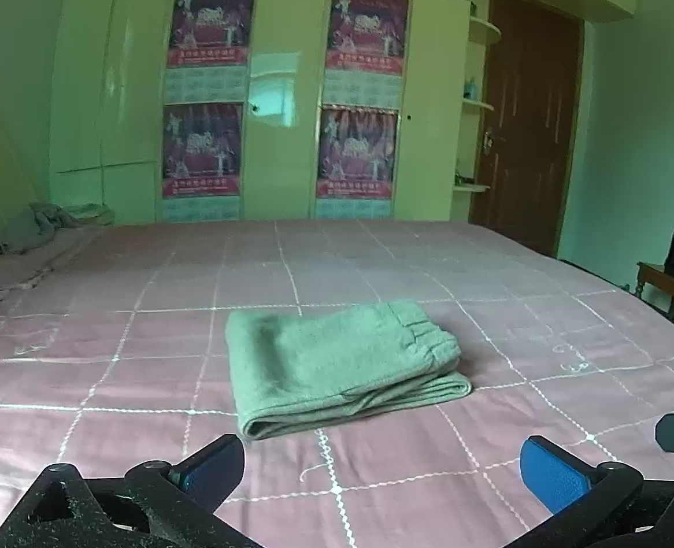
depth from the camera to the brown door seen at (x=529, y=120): 105.7 inches
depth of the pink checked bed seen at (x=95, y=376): 22.9 inches
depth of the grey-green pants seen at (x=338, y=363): 23.9 inches
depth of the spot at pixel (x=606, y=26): 92.8 inches
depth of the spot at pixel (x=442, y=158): 86.5 inches
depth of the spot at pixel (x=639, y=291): 69.9 inches
